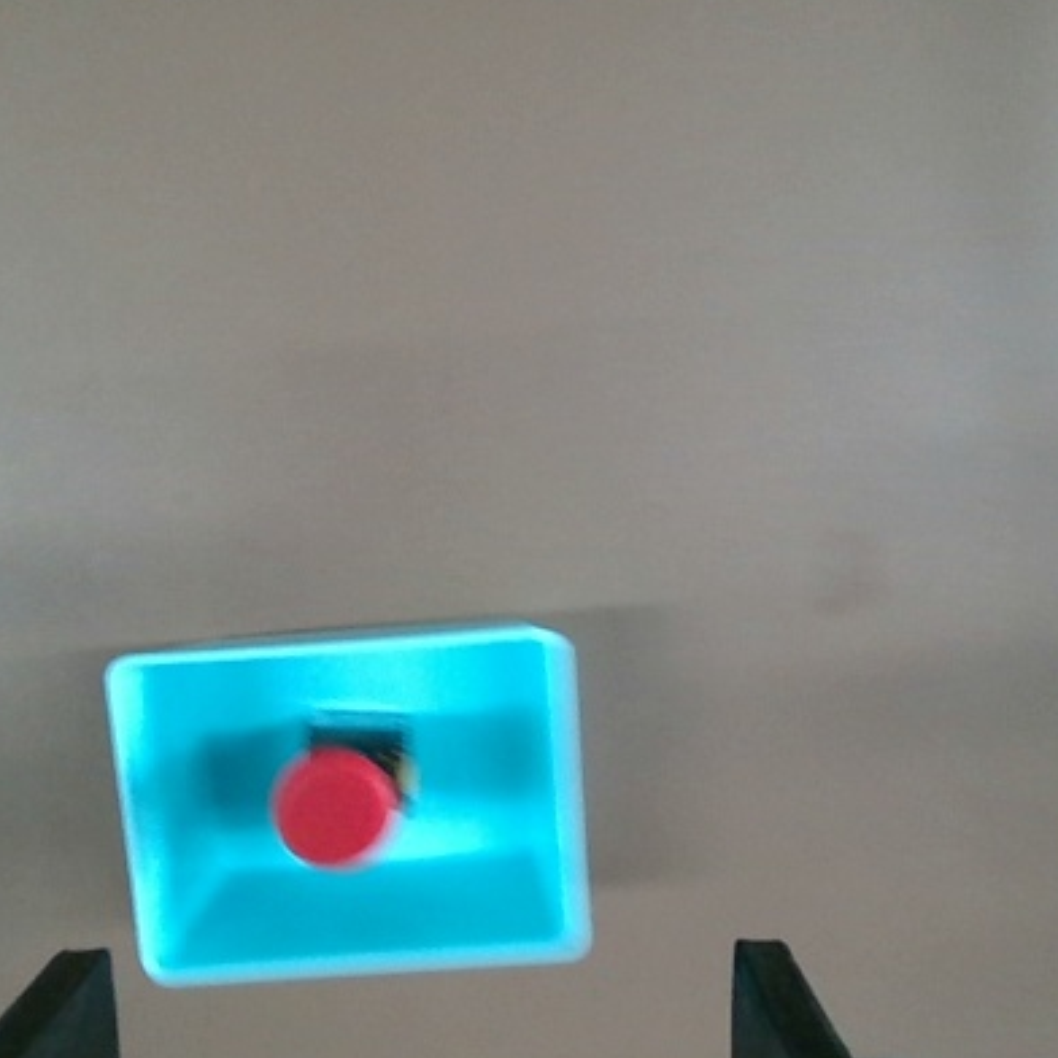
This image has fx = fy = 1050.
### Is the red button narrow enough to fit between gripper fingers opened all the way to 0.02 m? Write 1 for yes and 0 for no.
0

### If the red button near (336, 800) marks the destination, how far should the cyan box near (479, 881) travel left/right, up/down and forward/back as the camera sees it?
0.043 m to the left, 0.044 m up, 0.066 m back

